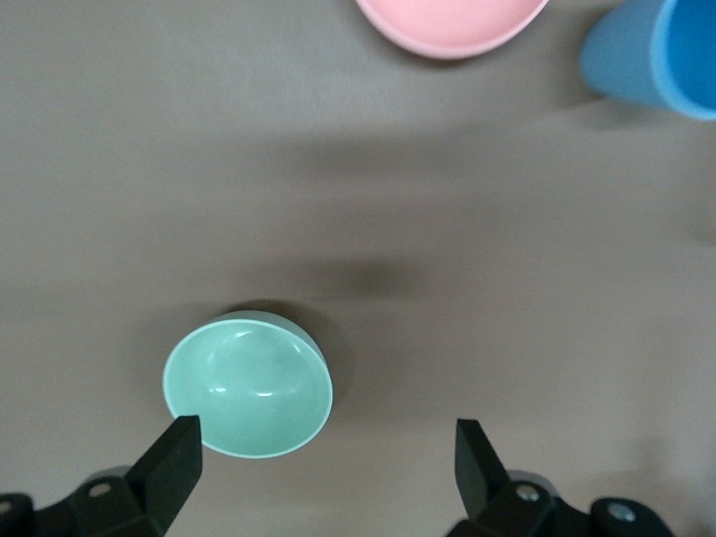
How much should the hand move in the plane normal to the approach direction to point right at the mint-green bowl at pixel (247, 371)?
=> Left: 9.1 cm, down: 6.0 cm.
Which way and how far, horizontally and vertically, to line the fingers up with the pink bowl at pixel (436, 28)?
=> Right: 6.2 cm, up: 20.4 cm.
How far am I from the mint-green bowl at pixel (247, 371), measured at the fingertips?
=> 25.2 cm.
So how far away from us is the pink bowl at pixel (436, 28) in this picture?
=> 28.3 cm.
